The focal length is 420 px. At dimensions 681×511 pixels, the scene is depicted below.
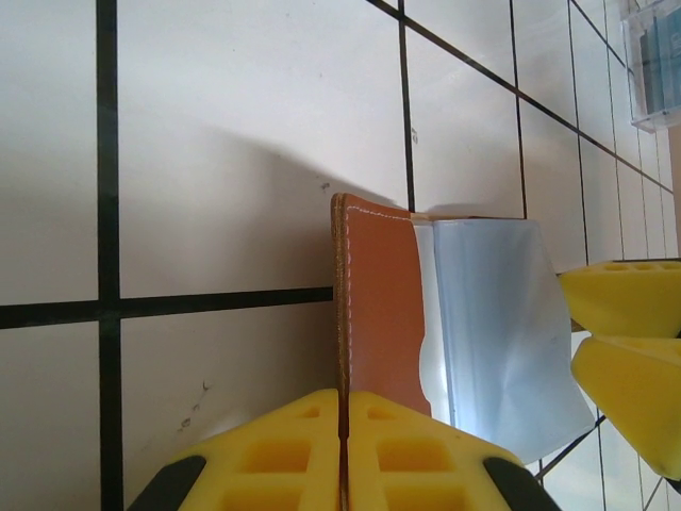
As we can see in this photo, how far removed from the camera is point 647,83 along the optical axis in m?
0.41

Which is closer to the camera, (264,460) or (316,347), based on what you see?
(264,460)

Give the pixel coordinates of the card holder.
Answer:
(378, 287)

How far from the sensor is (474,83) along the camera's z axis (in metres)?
0.19

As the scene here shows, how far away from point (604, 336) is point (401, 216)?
0.247ft

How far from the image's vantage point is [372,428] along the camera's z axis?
0.240 ft

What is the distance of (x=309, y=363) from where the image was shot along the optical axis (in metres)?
0.12

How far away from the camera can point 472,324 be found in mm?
162

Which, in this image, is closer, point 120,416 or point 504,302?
point 120,416

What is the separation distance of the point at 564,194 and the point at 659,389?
0.18m

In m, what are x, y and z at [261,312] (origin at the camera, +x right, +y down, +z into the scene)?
(-0.019, 0.014, 0.105)

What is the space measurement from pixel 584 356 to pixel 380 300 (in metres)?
0.07

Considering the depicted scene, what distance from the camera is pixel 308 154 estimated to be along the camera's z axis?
119mm

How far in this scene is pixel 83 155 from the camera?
80 millimetres

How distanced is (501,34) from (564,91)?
0.09 meters

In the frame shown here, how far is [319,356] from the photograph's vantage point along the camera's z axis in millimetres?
117

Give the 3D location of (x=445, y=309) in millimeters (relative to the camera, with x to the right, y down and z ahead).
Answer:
(39, 19, 154)

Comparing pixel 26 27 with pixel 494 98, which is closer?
pixel 26 27
